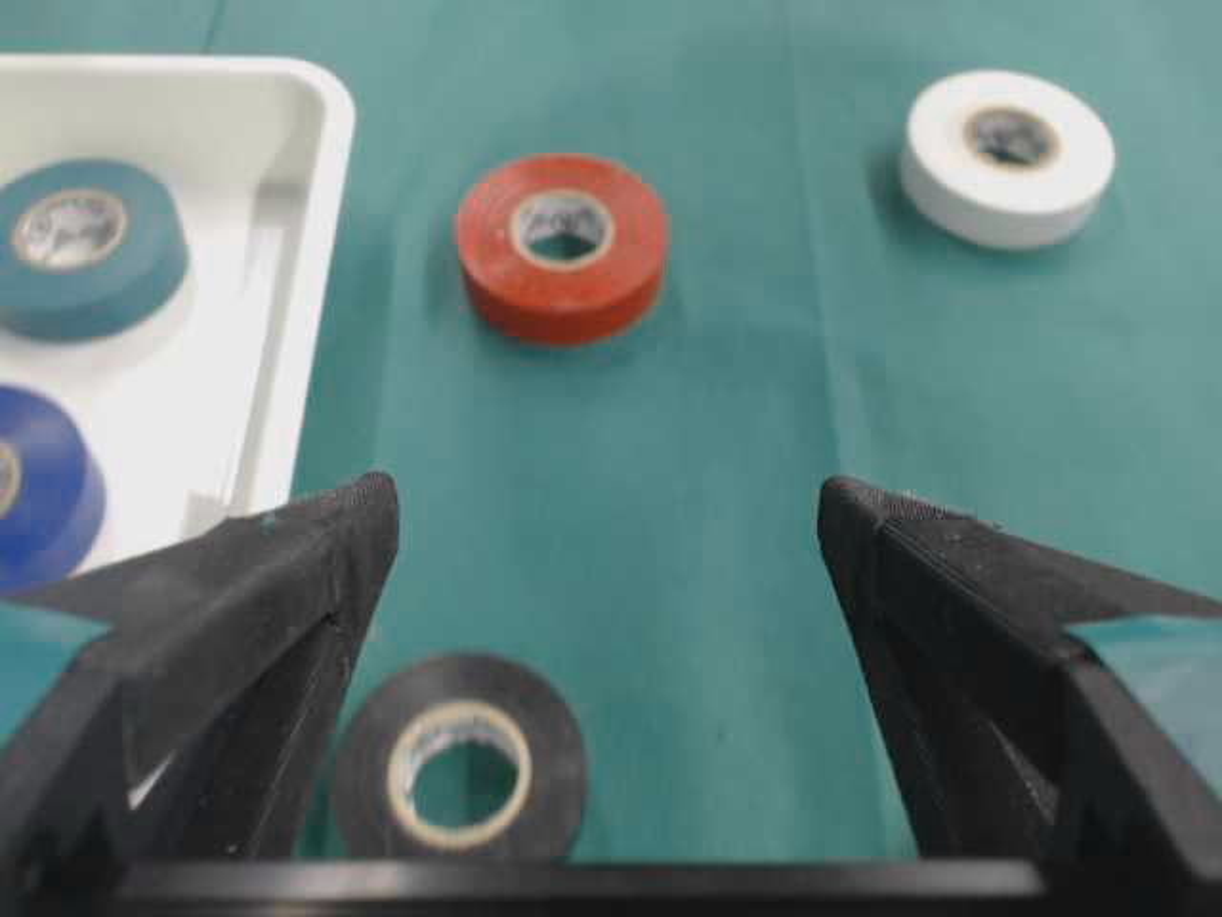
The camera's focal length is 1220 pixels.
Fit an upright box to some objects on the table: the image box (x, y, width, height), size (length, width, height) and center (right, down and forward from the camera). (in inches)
red tape roll: [454, 155, 214, 191], [2.9, 2.8, 0.7], [-0.7, -2.8, 16.7] in

